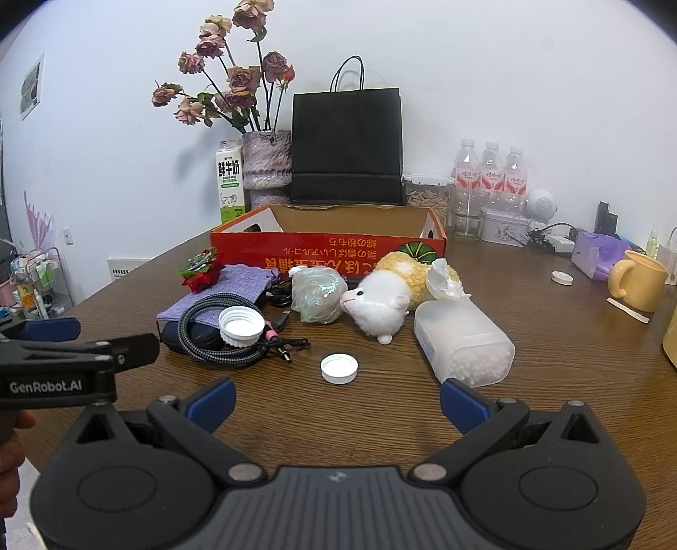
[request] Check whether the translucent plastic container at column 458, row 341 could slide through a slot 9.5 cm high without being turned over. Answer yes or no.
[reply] Yes
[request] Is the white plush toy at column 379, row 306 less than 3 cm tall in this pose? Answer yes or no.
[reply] No
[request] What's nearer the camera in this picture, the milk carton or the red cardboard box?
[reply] The red cardboard box
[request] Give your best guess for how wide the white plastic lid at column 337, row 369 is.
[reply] 3.0 cm
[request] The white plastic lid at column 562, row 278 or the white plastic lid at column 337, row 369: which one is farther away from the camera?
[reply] The white plastic lid at column 562, row 278
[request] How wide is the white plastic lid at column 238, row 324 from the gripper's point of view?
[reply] 4.0 cm
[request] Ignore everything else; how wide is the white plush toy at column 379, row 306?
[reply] 5.4 cm
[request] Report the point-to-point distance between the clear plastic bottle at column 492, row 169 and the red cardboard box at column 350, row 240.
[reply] 50.7 cm
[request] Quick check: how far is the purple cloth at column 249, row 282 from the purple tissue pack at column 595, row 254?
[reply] 59.0 cm
